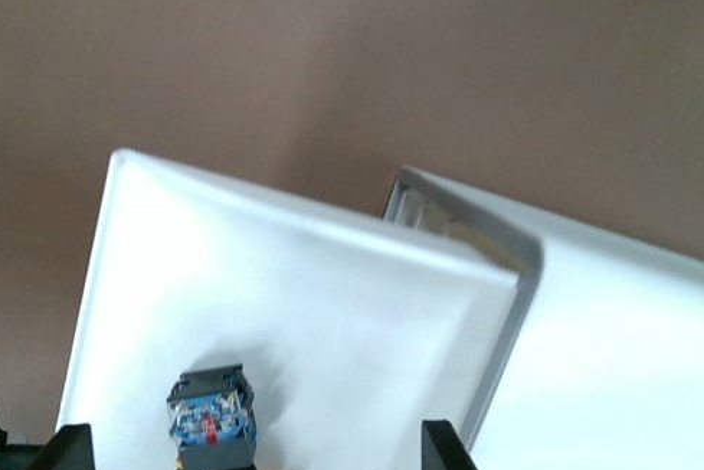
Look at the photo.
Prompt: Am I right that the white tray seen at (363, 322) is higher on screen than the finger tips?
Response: yes

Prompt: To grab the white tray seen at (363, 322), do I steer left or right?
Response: right

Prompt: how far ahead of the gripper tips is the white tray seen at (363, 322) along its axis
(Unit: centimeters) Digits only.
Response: 10.0

